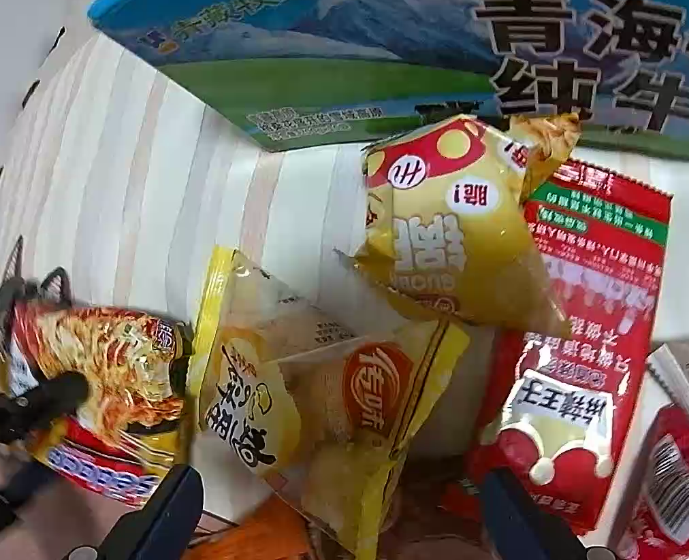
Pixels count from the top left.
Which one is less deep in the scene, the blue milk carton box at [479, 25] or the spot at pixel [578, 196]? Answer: blue milk carton box at [479, 25]
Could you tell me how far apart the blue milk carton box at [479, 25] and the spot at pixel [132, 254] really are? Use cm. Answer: 17.6
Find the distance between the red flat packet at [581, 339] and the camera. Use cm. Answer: 11.3
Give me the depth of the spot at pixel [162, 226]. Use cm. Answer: 18.2
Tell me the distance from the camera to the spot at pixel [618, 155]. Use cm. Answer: 12.4
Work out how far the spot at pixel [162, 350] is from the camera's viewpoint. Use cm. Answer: 15.7
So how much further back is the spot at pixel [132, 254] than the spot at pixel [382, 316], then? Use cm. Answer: 4.0
